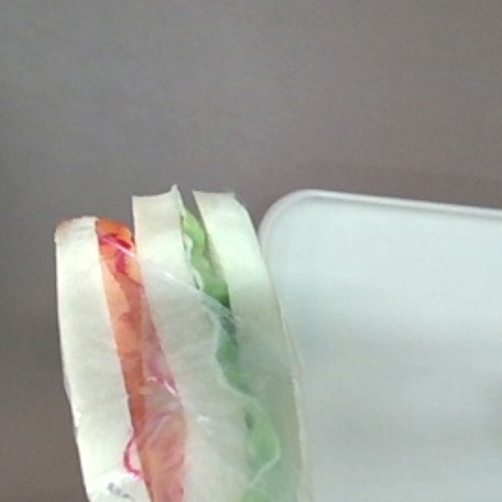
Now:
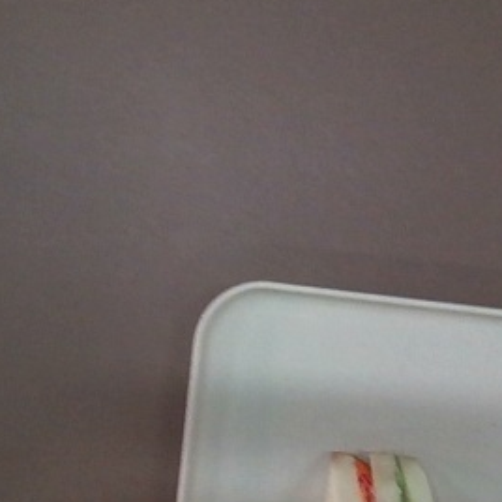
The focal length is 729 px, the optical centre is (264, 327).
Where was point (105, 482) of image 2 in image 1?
hidden
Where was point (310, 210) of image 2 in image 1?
[347, 132]
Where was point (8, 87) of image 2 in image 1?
[98, 28]
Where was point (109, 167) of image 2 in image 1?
[184, 97]
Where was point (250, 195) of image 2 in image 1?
[299, 120]
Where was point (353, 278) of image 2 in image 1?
[380, 186]
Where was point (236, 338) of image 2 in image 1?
[289, 236]
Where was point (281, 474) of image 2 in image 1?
[324, 343]
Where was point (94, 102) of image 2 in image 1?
[171, 41]
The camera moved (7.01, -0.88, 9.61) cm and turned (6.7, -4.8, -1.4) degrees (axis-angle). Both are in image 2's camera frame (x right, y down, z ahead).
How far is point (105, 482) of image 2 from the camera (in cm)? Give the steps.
In image 1: hidden, so can't triangulate
Depth by eye ≈ 38.0 cm
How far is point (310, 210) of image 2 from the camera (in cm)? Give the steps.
In image 1: (347, 132)
Lens distortion: small
Without the rotation = (347, 132) rotated by (-6.7, 4.8, 1.4) degrees = (411, 222)
Shift in x = 411 - 310 = 101 px
Pixels from centre = 411 - 264 = 147 px
Depth = (focal length × move right - pixels from centre × move ahead) / shift = (729 × 7.01 - 147 × 9.61) / 101 = (5110.29 - 1412.67) / 101 = 3697.62 / 101 = 36.6 cm
